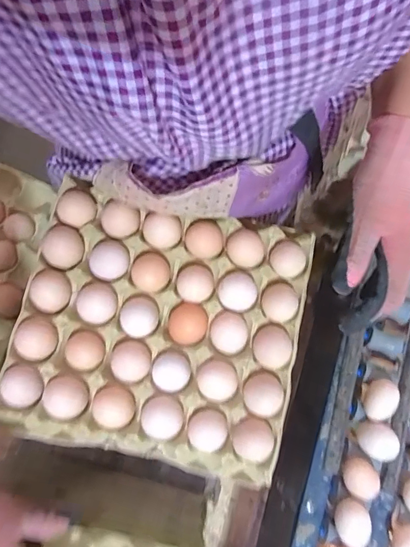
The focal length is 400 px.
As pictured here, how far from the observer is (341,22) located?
0.215 metres

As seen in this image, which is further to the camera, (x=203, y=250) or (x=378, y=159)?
(x=203, y=250)

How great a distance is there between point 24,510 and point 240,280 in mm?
311

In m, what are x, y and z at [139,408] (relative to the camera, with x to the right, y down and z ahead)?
(-0.068, 0.139, 0.408)

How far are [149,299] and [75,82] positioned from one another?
0.823 ft

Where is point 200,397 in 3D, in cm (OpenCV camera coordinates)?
(-0.5, 12.8, 40.7)

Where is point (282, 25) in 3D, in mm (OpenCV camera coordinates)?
(41, -130, 213)

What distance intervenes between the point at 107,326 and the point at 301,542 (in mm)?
360

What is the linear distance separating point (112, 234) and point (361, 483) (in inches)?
16.65

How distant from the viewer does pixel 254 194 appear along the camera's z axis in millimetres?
420

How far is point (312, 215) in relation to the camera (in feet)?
2.908

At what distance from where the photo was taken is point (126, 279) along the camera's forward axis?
16.92 inches

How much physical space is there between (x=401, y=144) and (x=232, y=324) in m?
0.230

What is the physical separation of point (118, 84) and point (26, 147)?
124.3cm

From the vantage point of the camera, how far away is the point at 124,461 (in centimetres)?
69.4

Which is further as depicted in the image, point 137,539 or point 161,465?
point 161,465

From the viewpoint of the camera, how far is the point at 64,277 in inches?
16.75

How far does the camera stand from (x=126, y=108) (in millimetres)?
221

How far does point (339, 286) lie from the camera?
0.328 metres

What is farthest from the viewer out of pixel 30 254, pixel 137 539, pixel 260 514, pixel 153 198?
pixel 260 514

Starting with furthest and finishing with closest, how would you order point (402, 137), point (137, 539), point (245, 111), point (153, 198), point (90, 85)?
1. point (137, 539)
2. point (153, 198)
3. point (402, 137)
4. point (245, 111)
5. point (90, 85)

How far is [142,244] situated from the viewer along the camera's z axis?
441mm

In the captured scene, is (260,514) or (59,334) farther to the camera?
(260,514)
